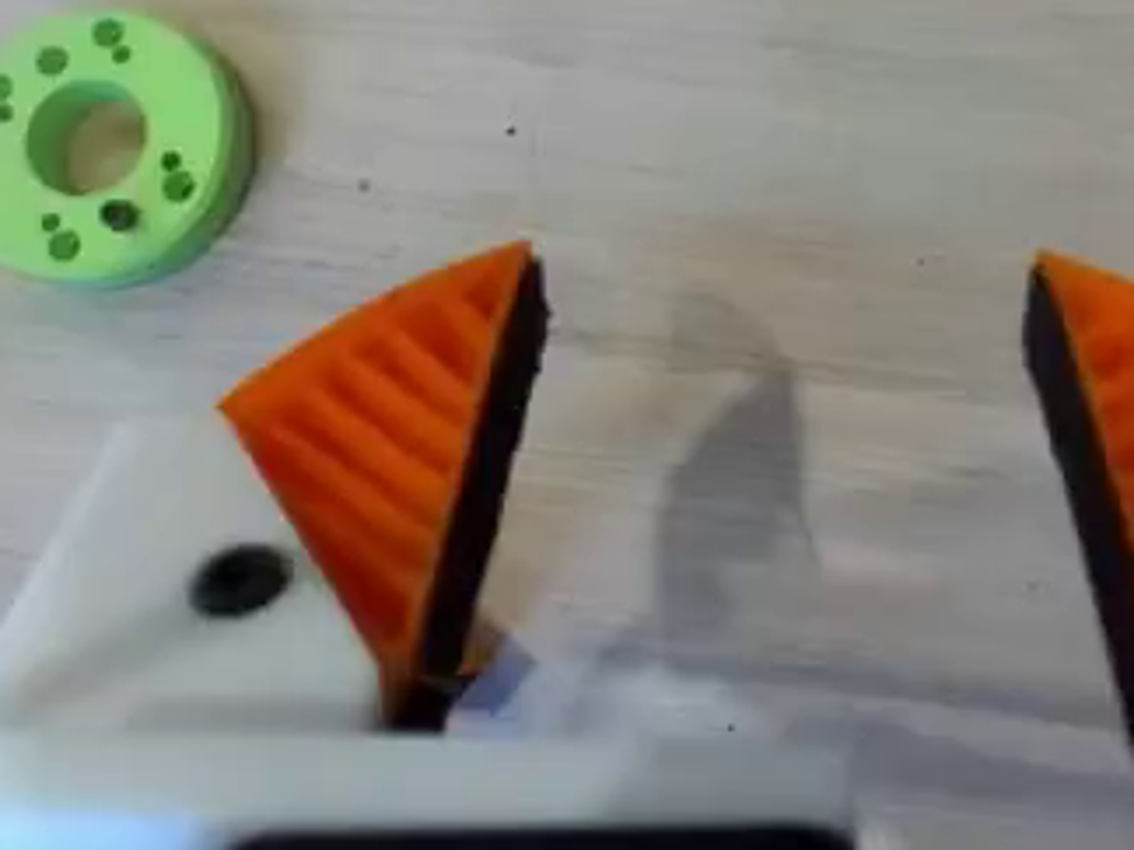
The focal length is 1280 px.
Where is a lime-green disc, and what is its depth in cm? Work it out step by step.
Pixel: (106, 236)
Opposite edges: (101, 15), (101, 285)
Size in pixels = 285 - 15 = 270 px
True size ≈ 8.9 cm
Depth = focal length × true size / size in pixels = 1280 × 8.9 / 270 = 42.2 cm
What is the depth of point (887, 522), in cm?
39.2
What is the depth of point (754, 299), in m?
0.408
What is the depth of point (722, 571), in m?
0.388
